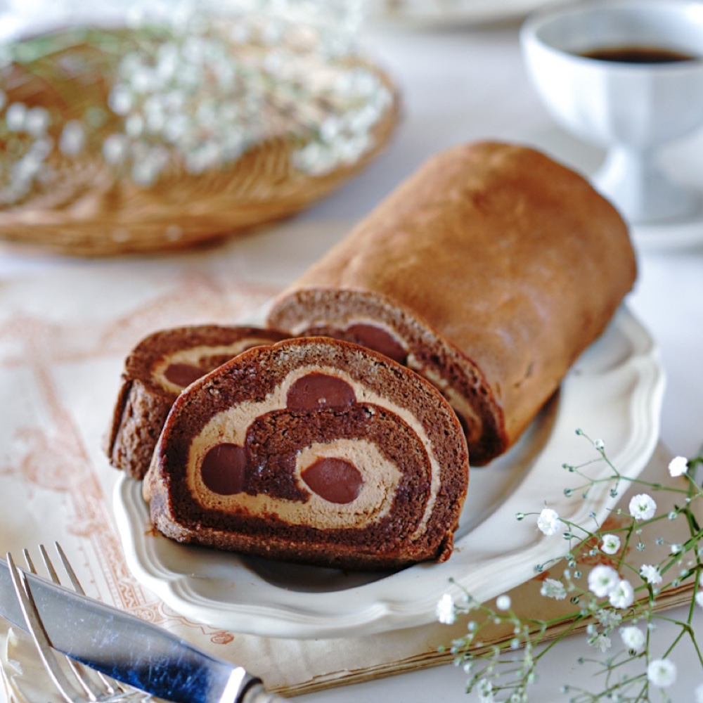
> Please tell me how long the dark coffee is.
In the real world, the longest dimension of the dark coffee is about 57 millimetres.
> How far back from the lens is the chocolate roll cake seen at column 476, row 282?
The estimated depth of the chocolate roll cake seen at column 476, row 282 from the camera is 503 millimetres.
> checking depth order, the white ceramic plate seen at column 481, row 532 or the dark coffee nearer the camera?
Comparing the white ceramic plate seen at column 481, row 532 with the dark coffee, the nearer to the camera is the white ceramic plate.
